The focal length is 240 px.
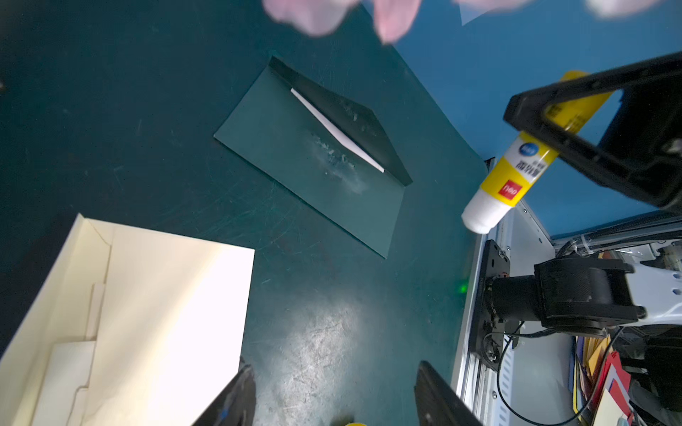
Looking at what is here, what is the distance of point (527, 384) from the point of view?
0.40m

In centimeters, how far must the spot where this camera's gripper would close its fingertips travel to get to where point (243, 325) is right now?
12.5

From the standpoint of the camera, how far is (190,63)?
21.6 centimetres

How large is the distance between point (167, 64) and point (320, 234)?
19.5cm

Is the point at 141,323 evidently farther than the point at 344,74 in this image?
No

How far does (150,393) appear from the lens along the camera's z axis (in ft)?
0.51

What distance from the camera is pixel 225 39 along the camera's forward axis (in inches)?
9.45

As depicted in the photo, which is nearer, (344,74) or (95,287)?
(95,287)

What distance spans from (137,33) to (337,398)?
342 mm

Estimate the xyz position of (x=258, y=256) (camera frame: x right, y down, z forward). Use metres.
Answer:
(-0.070, 0.022, 0.211)

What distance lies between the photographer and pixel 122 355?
0.495ft

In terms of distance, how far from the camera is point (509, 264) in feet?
1.46

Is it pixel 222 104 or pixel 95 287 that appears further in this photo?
pixel 222 104

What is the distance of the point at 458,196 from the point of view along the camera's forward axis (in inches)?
16.35

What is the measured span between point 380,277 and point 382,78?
0.947ft

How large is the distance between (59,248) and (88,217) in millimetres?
23

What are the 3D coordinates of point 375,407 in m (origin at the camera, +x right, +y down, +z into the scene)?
(0.039, 0.168, 0.241)

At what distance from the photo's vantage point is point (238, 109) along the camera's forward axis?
231mm

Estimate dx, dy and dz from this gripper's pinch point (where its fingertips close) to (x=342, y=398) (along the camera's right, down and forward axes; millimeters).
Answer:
(5, 98, 129)

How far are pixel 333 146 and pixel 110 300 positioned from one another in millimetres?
237

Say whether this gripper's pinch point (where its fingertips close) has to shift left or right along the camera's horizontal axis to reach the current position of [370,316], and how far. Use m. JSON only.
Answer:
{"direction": "right", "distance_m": 0.036}

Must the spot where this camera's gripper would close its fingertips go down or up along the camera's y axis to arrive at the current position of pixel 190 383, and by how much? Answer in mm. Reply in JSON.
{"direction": "down", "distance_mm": 50}

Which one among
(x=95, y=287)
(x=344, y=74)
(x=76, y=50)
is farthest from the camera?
(x=344, y=74)

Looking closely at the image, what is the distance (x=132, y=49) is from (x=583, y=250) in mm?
861

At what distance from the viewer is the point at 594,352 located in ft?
1.68

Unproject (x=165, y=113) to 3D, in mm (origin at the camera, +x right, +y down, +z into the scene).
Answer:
(-141, -90, 196)

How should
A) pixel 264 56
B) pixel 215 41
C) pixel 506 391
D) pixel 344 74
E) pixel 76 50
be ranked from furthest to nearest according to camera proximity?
1. pixel 506 391
2. pixel 344 74
3. pixel 264 56
4. pixel 215 41
5. pixel 76 50
